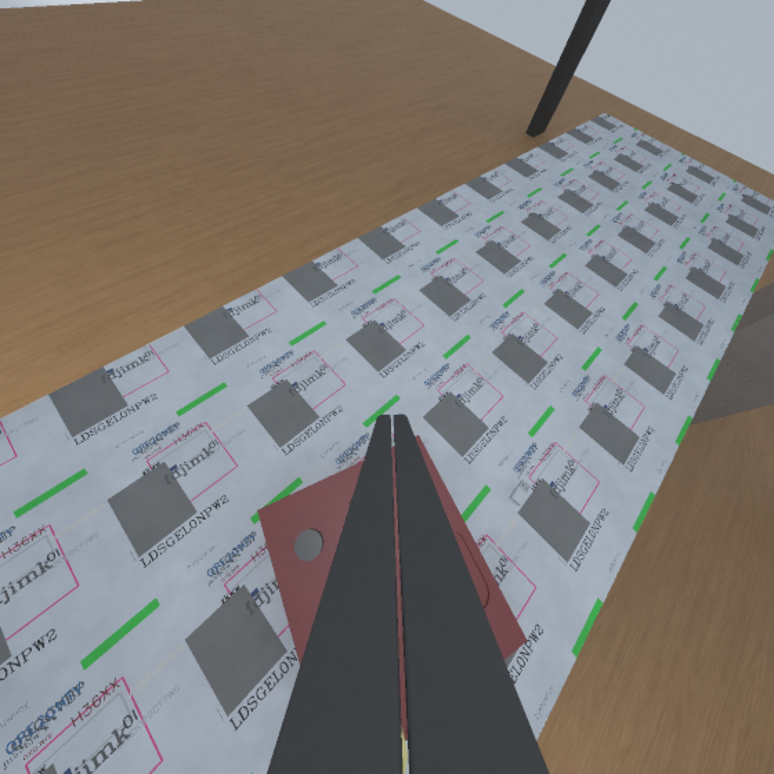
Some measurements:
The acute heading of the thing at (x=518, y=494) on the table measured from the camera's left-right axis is 47 degrees.
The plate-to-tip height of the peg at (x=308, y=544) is 1.4 cm.
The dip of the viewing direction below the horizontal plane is 64 degrees.
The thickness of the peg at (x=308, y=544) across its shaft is 2.5 cm.
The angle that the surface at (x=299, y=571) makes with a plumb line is 90 degrees.
